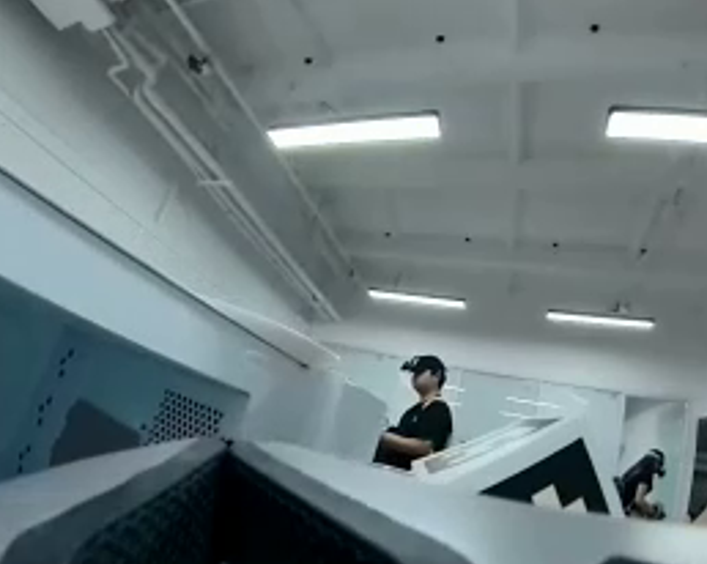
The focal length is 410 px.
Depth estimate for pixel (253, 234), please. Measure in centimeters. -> From the viewpoint of this photo, pixel (253, 234) is 433.6 centimeters away.
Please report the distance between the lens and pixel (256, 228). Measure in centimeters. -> The range from the camera to pixel (256, 228) is 425.3 centimeters.
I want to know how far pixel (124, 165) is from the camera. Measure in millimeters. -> Pixel (124, 165) sits 2902 millimeters from the camera.
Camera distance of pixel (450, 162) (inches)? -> Measured from the camera, pixel (450, 162) is 157.5 inches away.
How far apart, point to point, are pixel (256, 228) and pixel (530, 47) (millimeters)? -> The distance of pixel (256, 228) from pixel (530, 47) is about 2974 millimeters.
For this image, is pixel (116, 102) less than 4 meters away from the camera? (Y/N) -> Y
